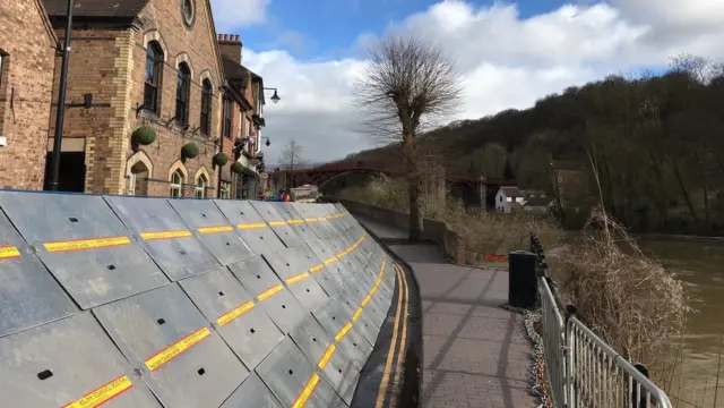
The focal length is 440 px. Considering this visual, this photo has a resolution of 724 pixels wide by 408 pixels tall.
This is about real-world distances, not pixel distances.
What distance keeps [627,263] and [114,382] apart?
27.5 ft

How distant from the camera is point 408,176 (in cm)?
2502

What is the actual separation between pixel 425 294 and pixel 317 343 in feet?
20.4

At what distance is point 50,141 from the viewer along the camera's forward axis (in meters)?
12.9

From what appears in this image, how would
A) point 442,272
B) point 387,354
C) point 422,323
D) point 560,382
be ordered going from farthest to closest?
point 442,272, point 422,323, point 387,354, point 560,382

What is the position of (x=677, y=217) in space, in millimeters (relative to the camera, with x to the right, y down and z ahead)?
(35545, 1468, 49500)

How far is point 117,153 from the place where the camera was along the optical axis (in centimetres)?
1223

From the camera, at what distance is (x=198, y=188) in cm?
1786

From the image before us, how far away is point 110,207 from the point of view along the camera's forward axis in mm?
4387

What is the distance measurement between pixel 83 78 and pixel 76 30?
1.46 meters

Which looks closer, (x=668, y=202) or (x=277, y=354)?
(x=277, y=354)

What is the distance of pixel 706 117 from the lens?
48.6m

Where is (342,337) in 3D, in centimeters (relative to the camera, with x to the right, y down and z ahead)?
(-30, 199, 656)

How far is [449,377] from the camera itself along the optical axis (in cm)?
580

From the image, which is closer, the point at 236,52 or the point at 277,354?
the point at 277,354

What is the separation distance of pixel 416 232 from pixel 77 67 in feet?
58.9

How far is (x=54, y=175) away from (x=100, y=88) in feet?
14.8

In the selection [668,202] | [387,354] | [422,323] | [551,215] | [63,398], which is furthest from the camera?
[668,202]

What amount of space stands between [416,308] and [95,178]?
955 cm

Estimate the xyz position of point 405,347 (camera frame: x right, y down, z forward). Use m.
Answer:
(0.74, 2.43, 7.45)

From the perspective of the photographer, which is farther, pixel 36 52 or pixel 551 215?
pixel 551 215

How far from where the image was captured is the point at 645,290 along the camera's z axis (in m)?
7.85

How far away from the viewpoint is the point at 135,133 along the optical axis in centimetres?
1266
